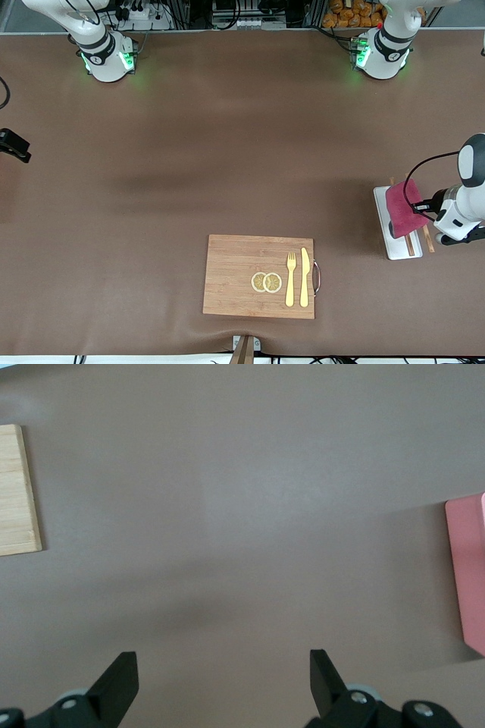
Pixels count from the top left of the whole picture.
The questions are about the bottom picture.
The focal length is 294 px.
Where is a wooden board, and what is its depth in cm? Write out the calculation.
Pixel: (19, 493)
Endpoints: (21, 429), (21, 553)
Size in pixels = 553 - 429 = 124 px
Real size: about 23.4 cm
Distance from the camera = focal length * real size / size in pixels = 294 * 23.4 / 124 = 55.5 cm
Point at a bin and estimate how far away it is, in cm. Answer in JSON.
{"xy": [470, 569], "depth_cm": 53.2}
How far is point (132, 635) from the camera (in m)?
0.59
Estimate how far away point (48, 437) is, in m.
0.56
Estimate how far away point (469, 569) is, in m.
0.53
